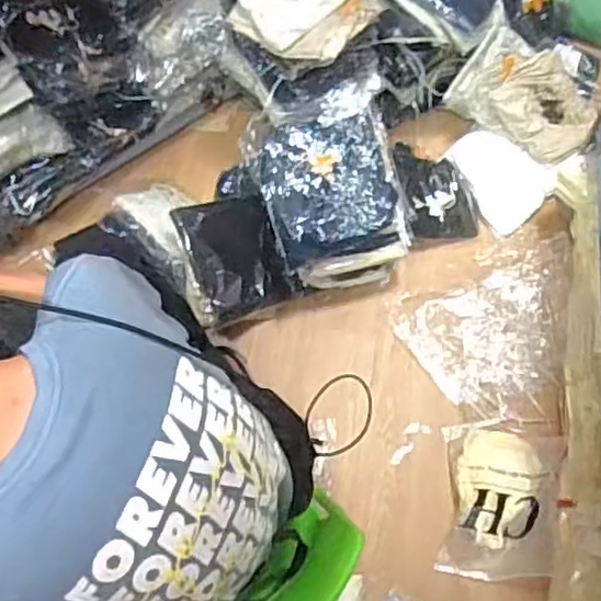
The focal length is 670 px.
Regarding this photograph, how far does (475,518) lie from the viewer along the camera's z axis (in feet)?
4.48

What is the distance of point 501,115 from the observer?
1.81 metres

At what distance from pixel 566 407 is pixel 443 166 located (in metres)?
0.67

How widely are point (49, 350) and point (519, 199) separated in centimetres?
139.4

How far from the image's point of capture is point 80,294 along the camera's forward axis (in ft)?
2.49

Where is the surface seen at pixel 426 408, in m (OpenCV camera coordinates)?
(0.287, 0.246, 1.537)

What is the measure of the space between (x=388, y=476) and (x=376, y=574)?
0.20 metres

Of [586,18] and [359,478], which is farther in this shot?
[586,18]

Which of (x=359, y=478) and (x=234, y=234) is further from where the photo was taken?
(x=234, y=234)

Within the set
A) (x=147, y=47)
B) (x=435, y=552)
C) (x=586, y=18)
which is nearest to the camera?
(x=435, y=552)

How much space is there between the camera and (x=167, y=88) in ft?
5.64

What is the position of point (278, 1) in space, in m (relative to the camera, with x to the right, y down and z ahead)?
(-0.049, -0.653, 1.448)

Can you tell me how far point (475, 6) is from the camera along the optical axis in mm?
1622

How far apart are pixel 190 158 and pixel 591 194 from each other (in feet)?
3.47

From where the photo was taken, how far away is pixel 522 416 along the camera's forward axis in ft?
4.87

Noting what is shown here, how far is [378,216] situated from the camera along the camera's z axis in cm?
146.8

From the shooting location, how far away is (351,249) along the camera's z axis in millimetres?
1475

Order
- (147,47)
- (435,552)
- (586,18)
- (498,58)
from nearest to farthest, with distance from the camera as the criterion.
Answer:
(435,552) → (147,47) → (498,58) → (586,18)

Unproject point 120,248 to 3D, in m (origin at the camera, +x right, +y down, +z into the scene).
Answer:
(-0.387, -0.113, 1.463)

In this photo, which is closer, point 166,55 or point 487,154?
point 166,55

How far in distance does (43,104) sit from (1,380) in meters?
1.04

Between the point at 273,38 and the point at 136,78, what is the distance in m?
0.38

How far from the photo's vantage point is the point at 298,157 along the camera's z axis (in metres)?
1.47
